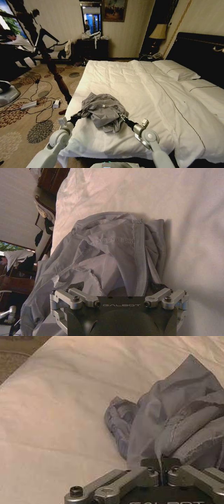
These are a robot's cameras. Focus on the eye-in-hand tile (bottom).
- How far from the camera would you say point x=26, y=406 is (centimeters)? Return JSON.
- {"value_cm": 37.6}
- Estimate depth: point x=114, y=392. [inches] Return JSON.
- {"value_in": 18.3}
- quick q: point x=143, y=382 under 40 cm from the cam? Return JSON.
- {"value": false}
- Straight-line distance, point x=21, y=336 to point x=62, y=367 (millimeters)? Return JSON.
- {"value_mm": 1826}
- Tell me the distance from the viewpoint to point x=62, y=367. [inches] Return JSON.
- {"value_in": 19.3}
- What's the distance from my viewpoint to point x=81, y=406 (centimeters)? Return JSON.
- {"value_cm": 40.4}
